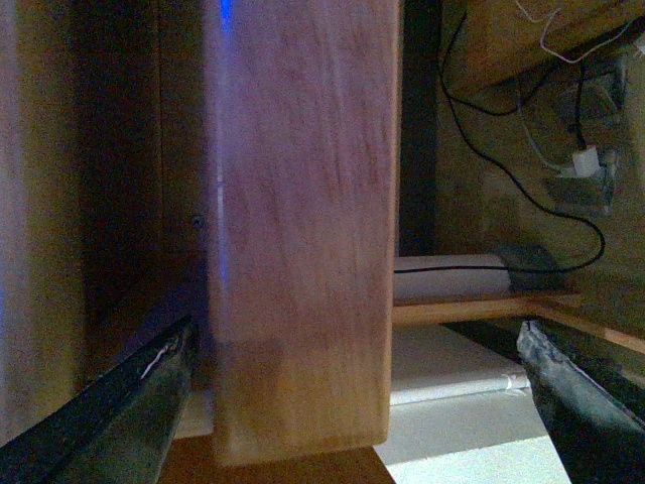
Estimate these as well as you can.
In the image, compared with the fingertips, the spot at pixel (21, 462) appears lower.
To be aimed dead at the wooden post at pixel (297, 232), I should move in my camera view up.
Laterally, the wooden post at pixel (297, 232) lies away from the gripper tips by 14mm to the left.
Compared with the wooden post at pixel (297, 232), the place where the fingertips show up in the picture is lower.
